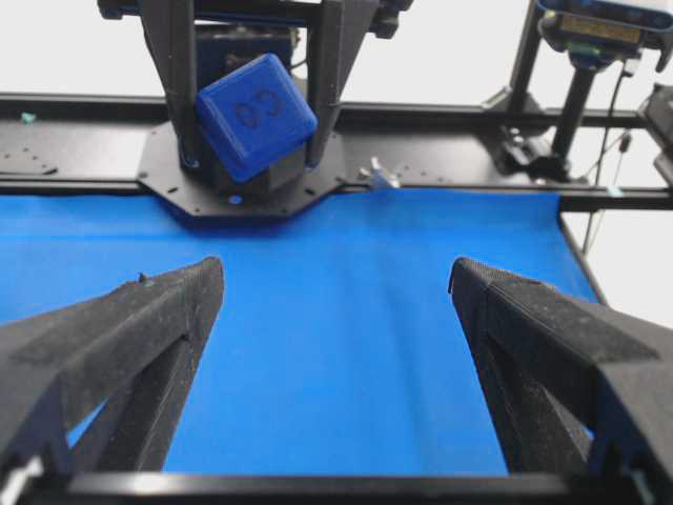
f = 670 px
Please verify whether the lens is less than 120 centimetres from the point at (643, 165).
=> Yep
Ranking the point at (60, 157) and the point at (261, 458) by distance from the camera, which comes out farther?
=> The point at (60, 157)
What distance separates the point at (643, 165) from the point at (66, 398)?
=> About 77.8 centimetres
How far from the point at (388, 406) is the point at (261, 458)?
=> About 9.9 centimetres
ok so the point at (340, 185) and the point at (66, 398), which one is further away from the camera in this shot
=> The point at (340, 185)
